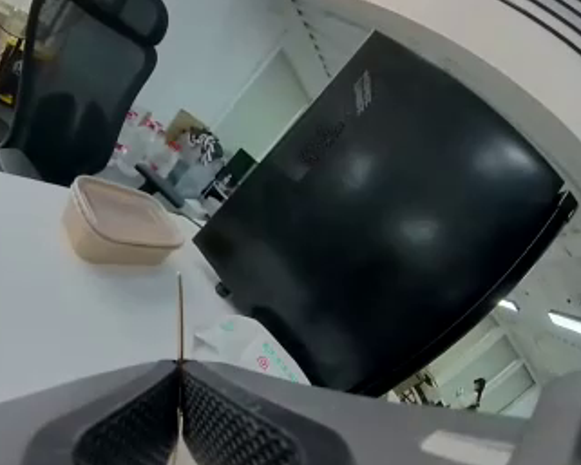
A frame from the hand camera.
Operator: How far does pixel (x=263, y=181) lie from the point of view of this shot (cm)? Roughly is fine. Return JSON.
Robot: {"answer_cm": 43}
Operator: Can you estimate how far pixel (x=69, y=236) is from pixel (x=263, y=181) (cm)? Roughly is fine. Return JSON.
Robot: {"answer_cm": 29}
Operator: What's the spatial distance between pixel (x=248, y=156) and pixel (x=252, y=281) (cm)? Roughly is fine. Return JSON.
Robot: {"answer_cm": 367}
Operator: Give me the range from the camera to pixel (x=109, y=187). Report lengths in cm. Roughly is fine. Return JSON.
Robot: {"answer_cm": 31}
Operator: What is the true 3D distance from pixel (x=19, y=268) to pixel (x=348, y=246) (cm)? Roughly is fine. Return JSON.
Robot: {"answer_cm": 39}
